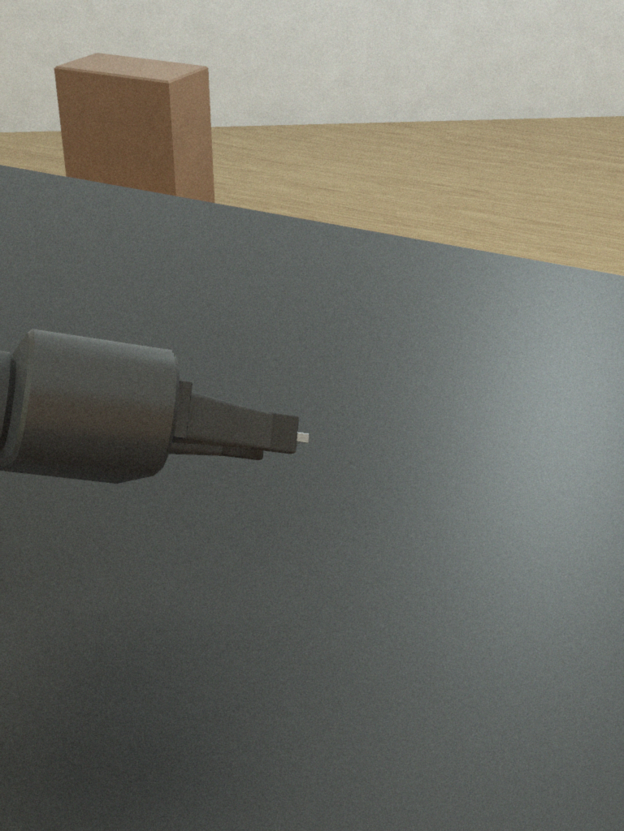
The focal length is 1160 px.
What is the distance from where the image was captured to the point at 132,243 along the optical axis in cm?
104.1

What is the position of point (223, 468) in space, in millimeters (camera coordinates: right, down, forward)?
(-54, 33, 712)

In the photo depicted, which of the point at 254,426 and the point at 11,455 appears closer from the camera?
the point at 11,455

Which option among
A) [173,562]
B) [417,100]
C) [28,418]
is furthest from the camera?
[417,100]

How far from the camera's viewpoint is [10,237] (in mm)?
1057

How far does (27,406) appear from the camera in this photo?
1.502ft

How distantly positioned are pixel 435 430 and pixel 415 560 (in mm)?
141

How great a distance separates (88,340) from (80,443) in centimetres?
4.4

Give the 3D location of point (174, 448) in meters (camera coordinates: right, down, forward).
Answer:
(-0.068, 0.016, 0.570)

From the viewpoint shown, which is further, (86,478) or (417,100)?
(417,100)

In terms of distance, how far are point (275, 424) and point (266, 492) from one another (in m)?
0.162

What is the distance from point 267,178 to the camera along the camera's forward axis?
328.5 centimetres

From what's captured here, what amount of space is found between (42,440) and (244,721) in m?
0.162

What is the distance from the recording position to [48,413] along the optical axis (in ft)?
1.510

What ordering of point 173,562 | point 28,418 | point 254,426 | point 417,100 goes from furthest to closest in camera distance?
point 417,100
point 173,562
point 254,426
point 28,418

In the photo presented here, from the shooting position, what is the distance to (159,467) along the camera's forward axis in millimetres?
487

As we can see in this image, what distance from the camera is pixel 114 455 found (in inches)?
18.77

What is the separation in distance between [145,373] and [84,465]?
0.154 ft

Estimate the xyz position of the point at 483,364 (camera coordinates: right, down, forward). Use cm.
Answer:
(12.3, -3.6, 83.2)

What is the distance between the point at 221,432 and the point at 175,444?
6.5cm

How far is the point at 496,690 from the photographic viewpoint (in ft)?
1.780

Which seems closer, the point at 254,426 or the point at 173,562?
the point at 254,426

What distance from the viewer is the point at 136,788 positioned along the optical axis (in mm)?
492
